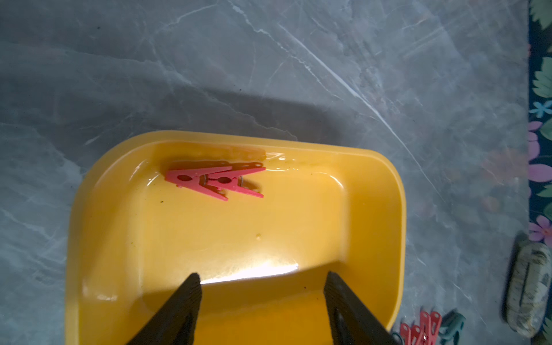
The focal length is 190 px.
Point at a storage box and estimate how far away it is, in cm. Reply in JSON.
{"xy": [226, 233], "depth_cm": 18.6}
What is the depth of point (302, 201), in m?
0.213
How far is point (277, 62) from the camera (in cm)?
20.9
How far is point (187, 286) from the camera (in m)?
0.081
